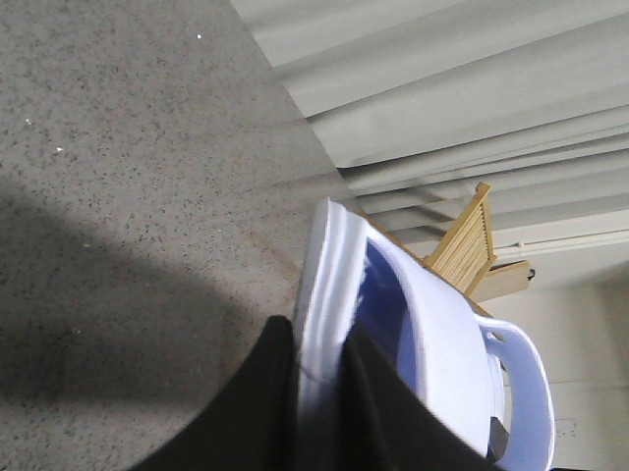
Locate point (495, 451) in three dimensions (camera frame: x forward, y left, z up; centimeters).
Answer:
(22.8, -8.4, -11.0)

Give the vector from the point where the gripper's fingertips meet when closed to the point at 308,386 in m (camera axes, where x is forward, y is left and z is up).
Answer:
(-0.023, 0.001, 0.000)

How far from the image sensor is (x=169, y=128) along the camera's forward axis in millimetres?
418

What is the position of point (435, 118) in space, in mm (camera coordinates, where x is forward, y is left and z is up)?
(817, -203, 165)

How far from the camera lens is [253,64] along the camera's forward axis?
2.047 ft

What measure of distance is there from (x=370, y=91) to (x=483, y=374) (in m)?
0.646

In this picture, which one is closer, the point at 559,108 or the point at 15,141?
the point at 15,141

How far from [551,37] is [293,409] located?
73.7 centimetres

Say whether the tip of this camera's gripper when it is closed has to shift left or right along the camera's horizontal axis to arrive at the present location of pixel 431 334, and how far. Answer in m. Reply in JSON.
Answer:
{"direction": "right", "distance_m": 0.033}

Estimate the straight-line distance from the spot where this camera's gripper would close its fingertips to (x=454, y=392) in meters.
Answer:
0.046

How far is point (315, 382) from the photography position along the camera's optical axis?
9.3 cm

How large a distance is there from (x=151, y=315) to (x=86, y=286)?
64 millimetres

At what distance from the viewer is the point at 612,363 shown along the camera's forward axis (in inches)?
63.91

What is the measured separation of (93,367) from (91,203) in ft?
0.338

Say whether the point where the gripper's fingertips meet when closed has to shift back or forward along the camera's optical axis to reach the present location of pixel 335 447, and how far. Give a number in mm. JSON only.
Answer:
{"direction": "back", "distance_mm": 24}

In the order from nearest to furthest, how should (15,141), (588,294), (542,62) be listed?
(15,141) < (542,62) < (588,294)

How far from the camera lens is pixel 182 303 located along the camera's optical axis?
393 millimetres

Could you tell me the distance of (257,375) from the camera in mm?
85

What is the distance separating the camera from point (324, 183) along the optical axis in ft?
2.762

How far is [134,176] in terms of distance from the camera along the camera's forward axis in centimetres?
36.2

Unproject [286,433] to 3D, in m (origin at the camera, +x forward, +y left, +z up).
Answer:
(0.092, 0.005, -0.041)

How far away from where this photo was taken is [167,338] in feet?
1.210

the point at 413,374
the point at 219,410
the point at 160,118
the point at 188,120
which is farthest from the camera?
the point at 188,120

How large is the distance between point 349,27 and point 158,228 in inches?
15.49

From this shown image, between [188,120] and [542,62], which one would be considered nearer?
[188,120]

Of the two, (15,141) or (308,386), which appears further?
(15,141)

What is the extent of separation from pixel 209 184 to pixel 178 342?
156 millimetres
